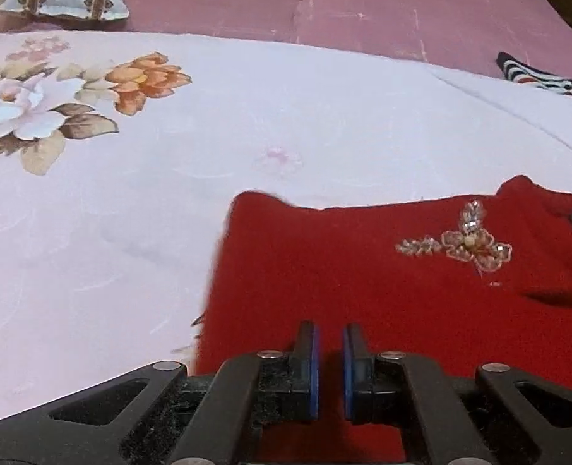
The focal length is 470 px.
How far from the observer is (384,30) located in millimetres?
1018

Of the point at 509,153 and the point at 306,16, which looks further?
the point at 306,16

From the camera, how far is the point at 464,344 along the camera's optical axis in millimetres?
174

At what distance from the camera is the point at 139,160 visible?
279 millimetres

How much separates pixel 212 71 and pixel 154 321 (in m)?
0.227

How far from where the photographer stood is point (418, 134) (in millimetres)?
317

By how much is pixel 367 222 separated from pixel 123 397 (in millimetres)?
177

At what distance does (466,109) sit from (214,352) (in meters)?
0.281

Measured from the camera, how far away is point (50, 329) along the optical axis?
0.193 metres

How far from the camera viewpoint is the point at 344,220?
0.240 meters

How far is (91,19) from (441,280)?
1.189 meters

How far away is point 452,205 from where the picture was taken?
0.256 meters

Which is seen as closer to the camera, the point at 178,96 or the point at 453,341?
the point at 453,341

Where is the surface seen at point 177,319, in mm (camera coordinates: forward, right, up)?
(203, -48, -38)

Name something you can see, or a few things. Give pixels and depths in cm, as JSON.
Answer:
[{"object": "red sweater", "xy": [490, 302], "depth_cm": 19.4}, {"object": "beaded ornament", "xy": [464, 240], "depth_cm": 23.7}]

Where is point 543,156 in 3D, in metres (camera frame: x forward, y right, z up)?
(0.309, 0.189, 0.056)

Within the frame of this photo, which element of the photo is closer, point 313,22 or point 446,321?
point 446,321

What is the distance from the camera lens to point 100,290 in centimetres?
21.1
